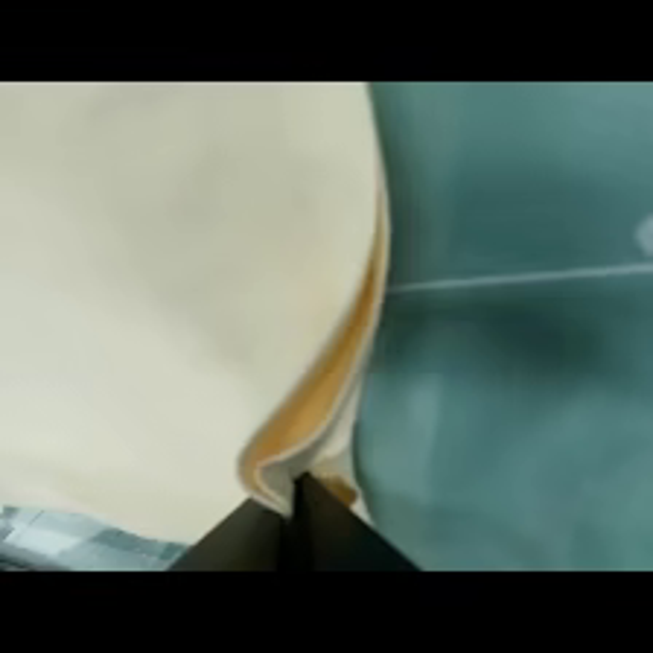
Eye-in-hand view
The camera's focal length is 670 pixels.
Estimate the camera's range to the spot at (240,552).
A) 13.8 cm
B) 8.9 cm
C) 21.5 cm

A) 13.8 cm

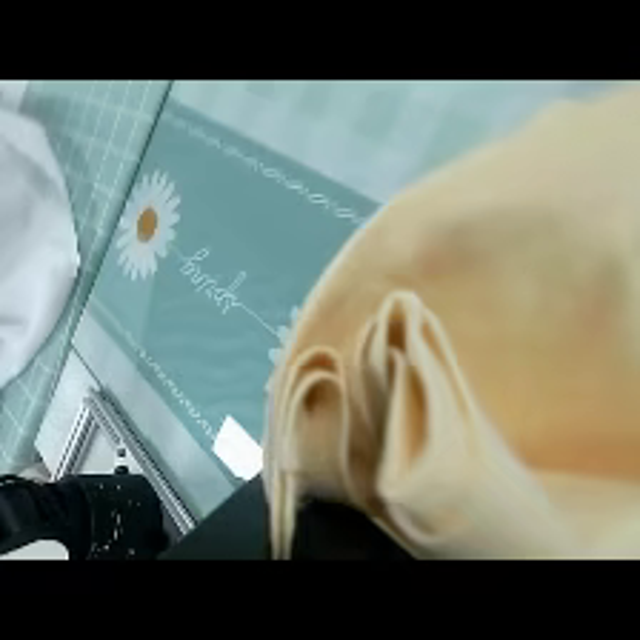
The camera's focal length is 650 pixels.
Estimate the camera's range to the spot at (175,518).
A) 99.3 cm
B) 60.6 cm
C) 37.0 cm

B) 60.6 cm

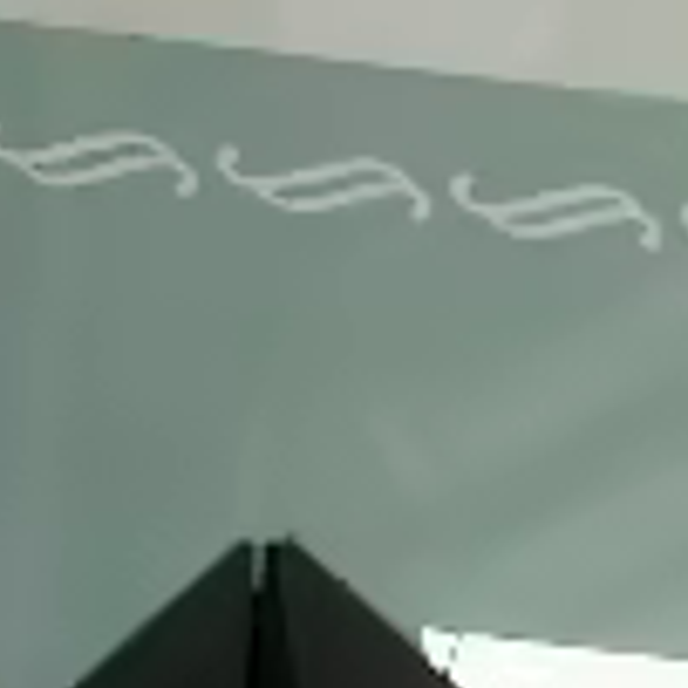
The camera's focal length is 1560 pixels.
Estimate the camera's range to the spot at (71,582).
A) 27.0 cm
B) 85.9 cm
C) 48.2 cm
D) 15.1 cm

A) 27.0 cm

